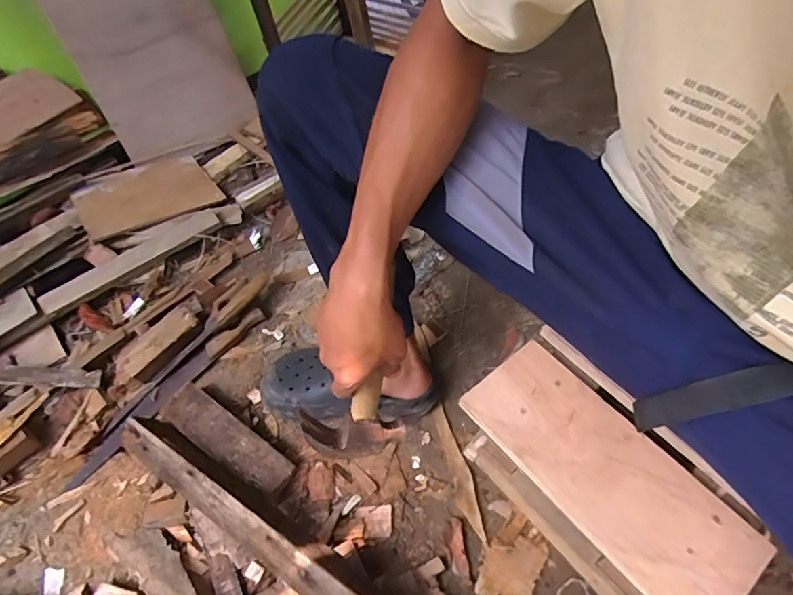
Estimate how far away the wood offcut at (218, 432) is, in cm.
75.0
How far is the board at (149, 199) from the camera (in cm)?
104.6
